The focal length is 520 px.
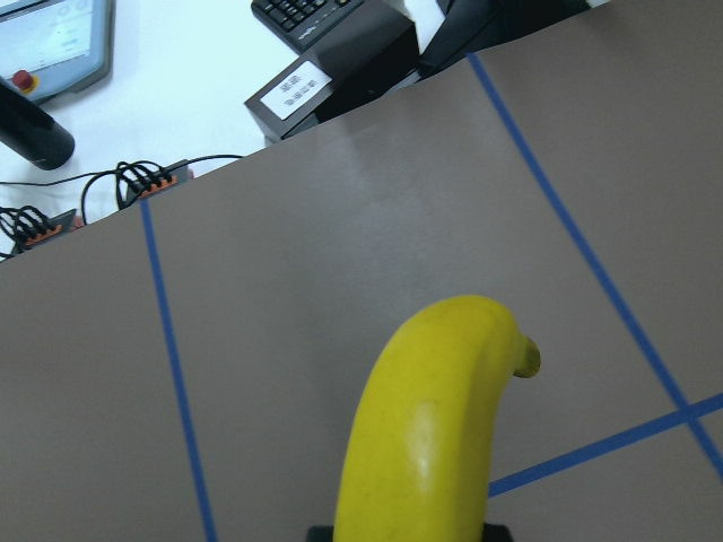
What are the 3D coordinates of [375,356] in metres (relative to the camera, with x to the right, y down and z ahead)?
(0.012, 0.078, 0.469)

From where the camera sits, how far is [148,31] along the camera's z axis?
84.5cm

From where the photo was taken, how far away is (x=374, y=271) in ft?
1.631

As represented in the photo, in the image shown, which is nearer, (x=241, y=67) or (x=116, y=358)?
(x=116, y=358)

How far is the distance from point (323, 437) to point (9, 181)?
2.298 feet

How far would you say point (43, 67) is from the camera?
845 millimetres

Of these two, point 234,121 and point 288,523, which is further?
point 234,121

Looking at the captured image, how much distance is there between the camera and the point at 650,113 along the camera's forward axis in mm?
480

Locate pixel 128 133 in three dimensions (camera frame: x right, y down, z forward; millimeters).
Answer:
(-351, -203, 782)

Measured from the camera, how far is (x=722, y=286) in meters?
0.417

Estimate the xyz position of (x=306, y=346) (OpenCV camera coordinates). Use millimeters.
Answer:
(-52, 72, 489)

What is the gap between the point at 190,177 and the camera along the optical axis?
656 mm

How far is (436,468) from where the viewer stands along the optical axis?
0.146 meters

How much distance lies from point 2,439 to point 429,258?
1.565ft

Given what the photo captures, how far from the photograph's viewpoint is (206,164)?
2.345 ft

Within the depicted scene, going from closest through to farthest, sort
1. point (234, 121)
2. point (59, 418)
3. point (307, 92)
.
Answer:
point (59, 418) → point (307, 92) → point (234, 121)

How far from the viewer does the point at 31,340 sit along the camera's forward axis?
57.0cm

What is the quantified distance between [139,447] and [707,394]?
1.611 ft

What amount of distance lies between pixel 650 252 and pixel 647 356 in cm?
8.9

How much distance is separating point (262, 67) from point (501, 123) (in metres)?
0.406

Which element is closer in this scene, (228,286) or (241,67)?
(228,286)

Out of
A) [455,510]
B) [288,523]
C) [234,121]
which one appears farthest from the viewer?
[234,121]

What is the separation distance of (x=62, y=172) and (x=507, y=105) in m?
0.662
